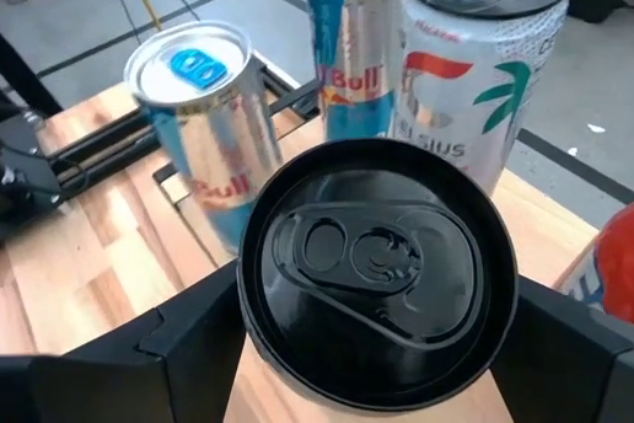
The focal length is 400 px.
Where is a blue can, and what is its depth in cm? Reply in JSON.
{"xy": [189, 73], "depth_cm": 15.7}
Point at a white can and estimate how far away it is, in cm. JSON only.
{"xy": [482, 25], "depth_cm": 12.5}
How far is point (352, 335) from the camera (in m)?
0.079
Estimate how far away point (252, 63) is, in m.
0.161
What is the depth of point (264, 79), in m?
0.574
